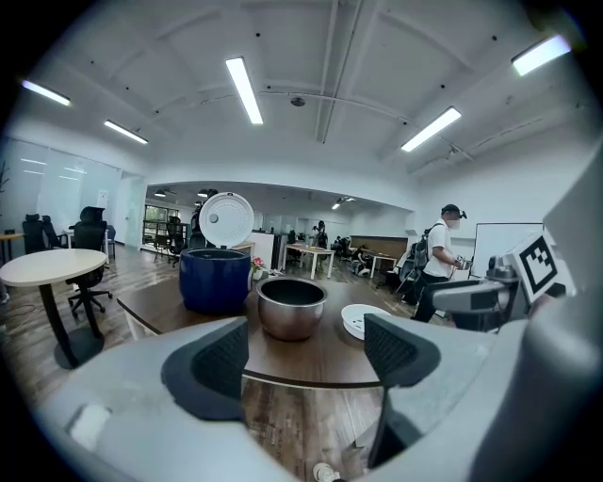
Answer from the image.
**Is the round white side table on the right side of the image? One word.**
No

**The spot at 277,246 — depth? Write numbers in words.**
Eleven feet

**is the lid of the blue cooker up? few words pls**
Yes, it's raised.

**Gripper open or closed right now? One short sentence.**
The gripper is open.

